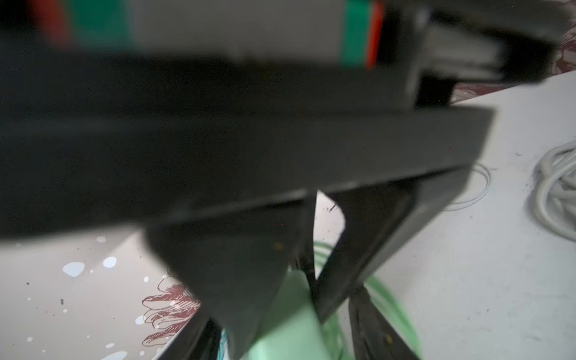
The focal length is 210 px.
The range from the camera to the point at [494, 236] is 22.0 cm.
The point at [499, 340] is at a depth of 16.5 cm.
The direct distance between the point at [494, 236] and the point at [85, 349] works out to 73.3 cm.
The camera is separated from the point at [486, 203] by 25.2 cm.
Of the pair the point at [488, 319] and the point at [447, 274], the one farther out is the point at [447, 274].
